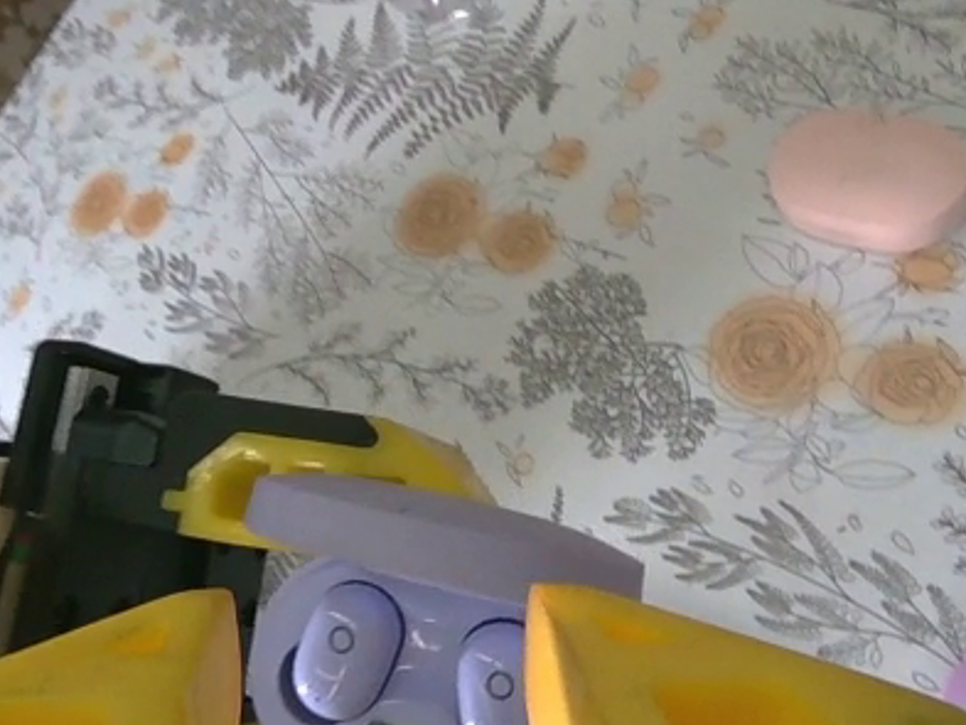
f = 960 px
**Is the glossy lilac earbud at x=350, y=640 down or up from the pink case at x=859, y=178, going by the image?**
down

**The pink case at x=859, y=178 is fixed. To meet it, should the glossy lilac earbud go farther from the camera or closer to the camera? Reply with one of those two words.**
farther

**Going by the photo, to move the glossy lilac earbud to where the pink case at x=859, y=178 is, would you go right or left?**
right

